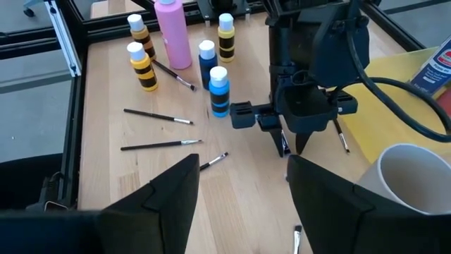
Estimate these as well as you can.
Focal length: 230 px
Determine whether a 76 centimeters forward translation of the gripper moves the fingertips beyond the point level with the white cap located at (207, 53). (Y/N)
Y.
The gripper should steer clear of the white cap located at (207, 53). Does that mean moving down or up in the image?
down
For alignment with the gripper, which side of the frame should the white cap located at (207, 53) be shifted toward?
right
if the gripper stays where it is, does the blue bottle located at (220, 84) have to go left to line up with it? (Y/N)
N.
